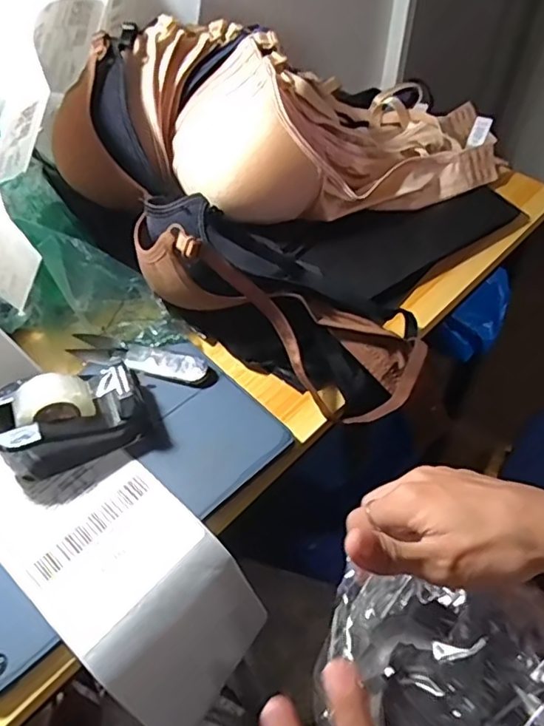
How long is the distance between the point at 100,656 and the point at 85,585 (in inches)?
1.62

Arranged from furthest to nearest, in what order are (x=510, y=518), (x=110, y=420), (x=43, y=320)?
1. (x=43, y=320)
2. (x=110, y=420)
3. (x=510, y=518)

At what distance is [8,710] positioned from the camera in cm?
32.4

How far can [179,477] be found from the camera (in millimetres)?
392

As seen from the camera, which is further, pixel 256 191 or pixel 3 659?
pixel 256 191

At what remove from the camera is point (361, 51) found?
89.3 centimetres

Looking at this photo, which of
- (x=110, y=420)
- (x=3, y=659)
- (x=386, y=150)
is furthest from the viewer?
(x=386, y=150)

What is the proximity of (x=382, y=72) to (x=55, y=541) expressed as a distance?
850 millimetres

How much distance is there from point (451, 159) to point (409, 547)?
0.419 m

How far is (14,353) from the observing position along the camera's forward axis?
0.399 meters

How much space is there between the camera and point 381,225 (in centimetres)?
54.5

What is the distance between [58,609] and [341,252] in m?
0.348

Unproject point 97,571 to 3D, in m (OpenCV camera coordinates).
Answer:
(-0.108, 0.129, 0.355)

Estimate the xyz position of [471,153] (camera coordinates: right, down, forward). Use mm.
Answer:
(199, -209, 573)

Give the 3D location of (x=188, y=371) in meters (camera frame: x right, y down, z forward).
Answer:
(-0.064, 0.007, 0.443)

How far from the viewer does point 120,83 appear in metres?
0.481

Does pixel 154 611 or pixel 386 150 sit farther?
pixel 386 150

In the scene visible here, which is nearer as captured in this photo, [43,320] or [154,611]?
[154,611]

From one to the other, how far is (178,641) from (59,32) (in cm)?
48.4

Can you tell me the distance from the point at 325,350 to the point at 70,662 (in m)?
0.275

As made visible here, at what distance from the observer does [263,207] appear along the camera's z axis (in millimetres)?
489

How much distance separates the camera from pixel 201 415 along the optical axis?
425mm

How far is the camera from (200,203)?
401mm
